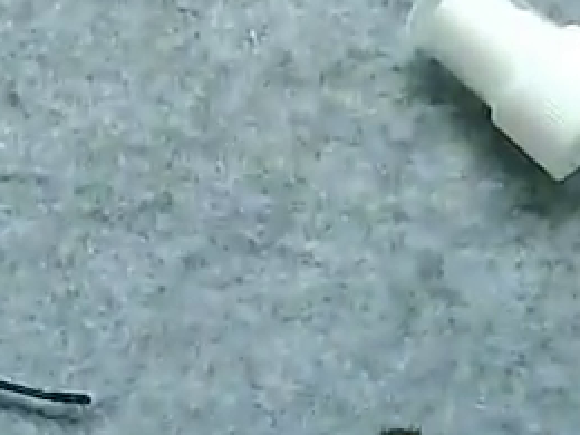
From where this photo was taken, how far away is the spot at pixel (59, 92)? Answer in a sentence. From the viewpoint of this photo, the spot at pixel (59, 92) is 209 mm away.
From where this photo was taken, how far away is the spot at pixel (416, 36)? Answer in a sentence. From the viewpoint of this photo, the spot at pixel (416, 36) is 202 mm away.
From where this photo was taken, how far away is the spot at pixel (141, 329)? Answer in a sentence. From the viewpoint of this photo, the spot at pixel (141, 329) is 187 mm away.
From where this photo was taken, how far away is the spot at pixel (286, 400)? Answer in a sentence. From the viewpoint of this photo, the spot at pixel (286, 400) is 180 mm away.
